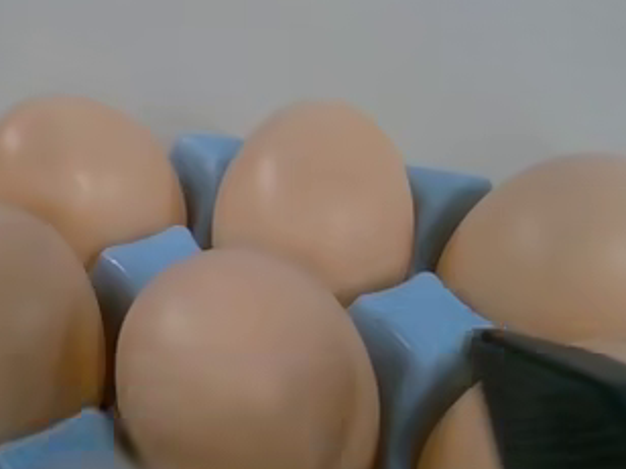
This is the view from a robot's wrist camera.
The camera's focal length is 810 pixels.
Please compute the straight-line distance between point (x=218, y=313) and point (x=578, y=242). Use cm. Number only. 6.9
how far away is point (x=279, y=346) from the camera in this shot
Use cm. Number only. 11.4
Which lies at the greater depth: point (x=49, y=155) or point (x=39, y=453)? point (x=49, y=155)
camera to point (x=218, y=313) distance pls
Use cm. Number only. 11.5
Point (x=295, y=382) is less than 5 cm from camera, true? no
